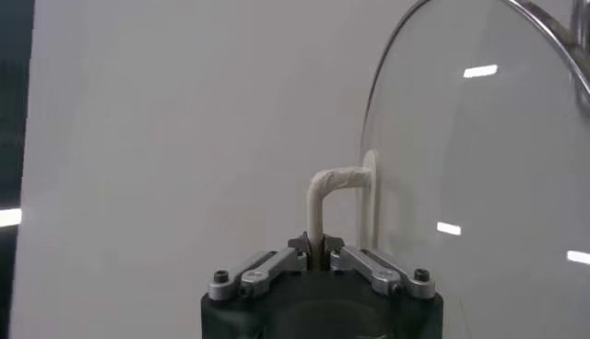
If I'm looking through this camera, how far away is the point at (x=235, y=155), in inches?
Estimated at 23.6in.
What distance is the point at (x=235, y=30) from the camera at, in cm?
About 61.6cm.
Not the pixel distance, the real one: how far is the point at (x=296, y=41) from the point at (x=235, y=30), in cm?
I get 13.4cm.
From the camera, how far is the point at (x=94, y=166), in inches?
The camera is 27.4in from the point at (x=94, y=166).
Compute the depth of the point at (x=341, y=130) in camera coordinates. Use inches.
Somewhere near 21.7in.
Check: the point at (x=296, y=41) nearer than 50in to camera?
yes
